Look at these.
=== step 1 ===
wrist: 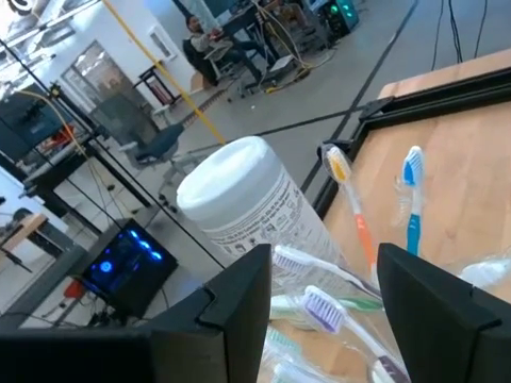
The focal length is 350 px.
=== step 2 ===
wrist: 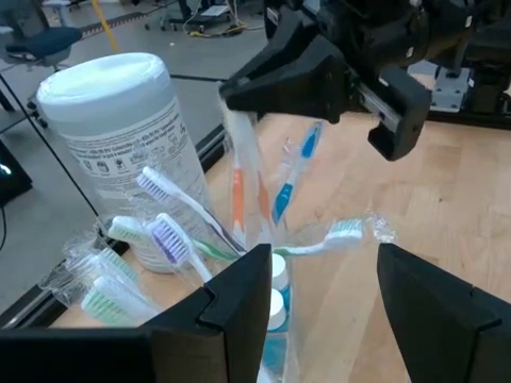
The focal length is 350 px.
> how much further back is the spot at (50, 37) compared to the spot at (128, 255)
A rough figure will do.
2.7 metres
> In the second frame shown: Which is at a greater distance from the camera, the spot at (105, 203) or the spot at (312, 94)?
the spot at (105, 203)
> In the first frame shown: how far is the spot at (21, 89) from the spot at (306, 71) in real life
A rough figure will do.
2.9 metres
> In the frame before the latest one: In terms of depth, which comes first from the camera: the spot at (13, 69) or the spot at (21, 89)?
the spot at (21, 89)
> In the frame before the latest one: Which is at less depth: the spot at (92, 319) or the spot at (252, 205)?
the spot at (252, 205)
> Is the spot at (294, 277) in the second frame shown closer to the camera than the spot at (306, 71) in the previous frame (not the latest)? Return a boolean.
true
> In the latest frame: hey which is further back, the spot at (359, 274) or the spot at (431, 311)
the spot at (359, 274)
